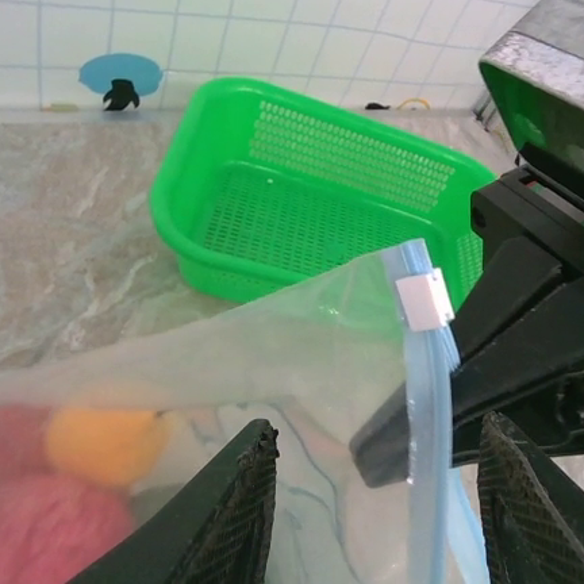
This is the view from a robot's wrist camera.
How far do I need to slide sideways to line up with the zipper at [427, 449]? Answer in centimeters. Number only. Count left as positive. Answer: -1.3
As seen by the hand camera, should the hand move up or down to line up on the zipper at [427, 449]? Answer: down
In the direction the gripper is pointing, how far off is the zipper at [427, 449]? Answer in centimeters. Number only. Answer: 3.1
